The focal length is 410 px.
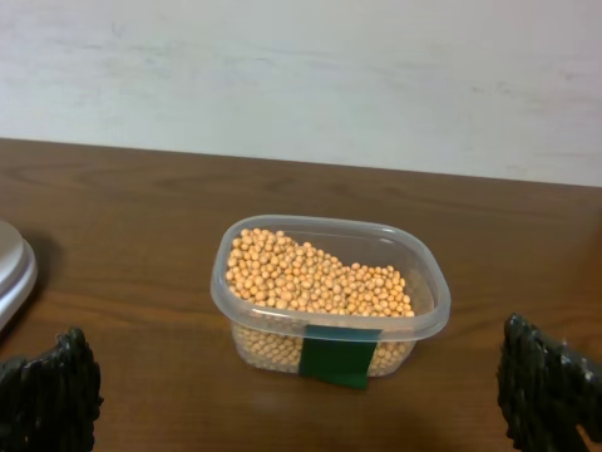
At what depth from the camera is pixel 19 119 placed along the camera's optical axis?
1.849 feet

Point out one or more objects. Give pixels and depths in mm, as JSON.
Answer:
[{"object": "beans", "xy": [322, 279], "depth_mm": 289}]

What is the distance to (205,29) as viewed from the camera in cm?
51.9

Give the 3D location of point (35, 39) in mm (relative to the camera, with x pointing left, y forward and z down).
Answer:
(345, 511, -242)

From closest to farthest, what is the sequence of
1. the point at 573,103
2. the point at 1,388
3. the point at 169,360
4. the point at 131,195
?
the point at 1,388
the point at 169,360
the point at 131,195
the point at 573,103

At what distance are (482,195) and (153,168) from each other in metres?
0.459

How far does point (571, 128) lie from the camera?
0.618 metres

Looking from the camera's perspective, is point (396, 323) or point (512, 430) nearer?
point (512, 430)

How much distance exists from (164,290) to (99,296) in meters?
0.053

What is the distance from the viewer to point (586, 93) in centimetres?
59.1

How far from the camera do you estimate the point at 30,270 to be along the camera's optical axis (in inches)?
12.55

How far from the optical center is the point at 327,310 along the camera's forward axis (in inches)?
10.49

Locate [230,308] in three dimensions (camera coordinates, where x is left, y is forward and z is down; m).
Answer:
(0.043, 0.244, 0.049)

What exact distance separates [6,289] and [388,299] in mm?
283

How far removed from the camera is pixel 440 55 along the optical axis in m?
0.554

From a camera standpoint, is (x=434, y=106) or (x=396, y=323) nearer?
(x=396, y=323)

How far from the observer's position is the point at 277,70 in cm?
55.2

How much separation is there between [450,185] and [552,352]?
558mm
